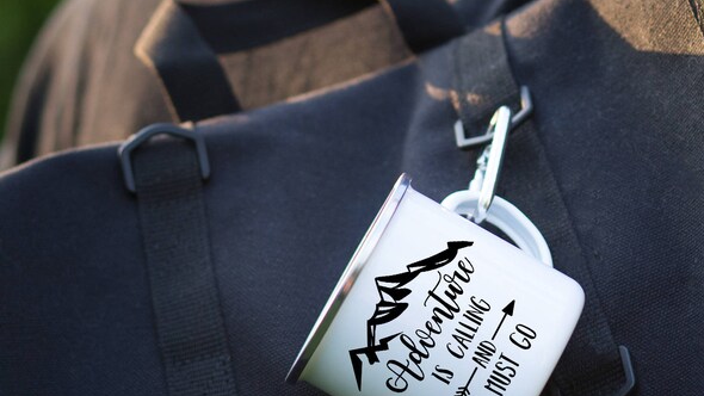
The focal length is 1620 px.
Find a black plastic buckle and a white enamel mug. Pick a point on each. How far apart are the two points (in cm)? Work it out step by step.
Black plastic buckle: pixel (161, 131), depth ≈ 62.7 cm
White enamel mug: pixel (442, 330), depth ≈ 55.0 cm
Gap across the image ≈ 13.2 cm
Depth gap = 62.7 - 55.0 = 7.7 cm
Straight-line distance = √(gap across the image² + depth gap²) = √(13.2² + 7.7²) = 15.3 cm
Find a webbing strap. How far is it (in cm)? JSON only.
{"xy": [276, 20], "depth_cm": 70.4}
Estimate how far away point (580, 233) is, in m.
0.591
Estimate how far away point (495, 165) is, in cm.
58.9
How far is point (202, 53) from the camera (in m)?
0.681
